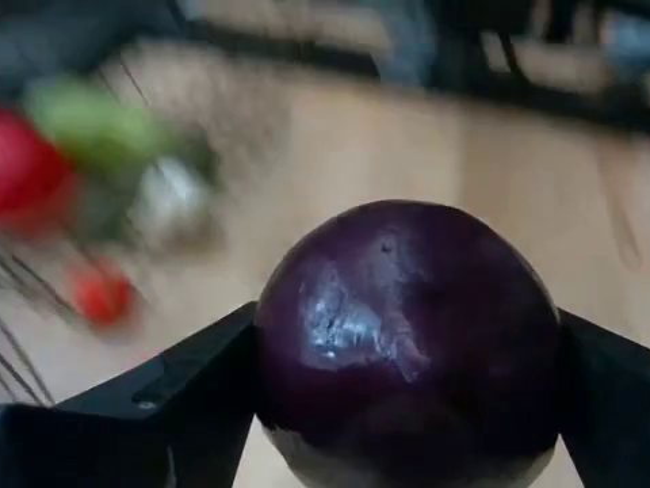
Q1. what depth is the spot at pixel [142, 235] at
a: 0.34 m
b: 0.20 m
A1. a

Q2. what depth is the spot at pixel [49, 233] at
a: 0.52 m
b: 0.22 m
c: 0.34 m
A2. c

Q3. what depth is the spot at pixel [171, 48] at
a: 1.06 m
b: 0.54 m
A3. b

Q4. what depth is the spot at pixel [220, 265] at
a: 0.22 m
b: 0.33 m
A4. b

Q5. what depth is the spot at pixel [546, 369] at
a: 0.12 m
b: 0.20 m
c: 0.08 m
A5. c

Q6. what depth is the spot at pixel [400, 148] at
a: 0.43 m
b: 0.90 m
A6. a

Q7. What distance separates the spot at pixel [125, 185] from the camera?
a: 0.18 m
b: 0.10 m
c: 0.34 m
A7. c

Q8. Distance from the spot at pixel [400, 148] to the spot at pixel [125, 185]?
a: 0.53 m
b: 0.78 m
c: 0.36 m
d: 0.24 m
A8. d

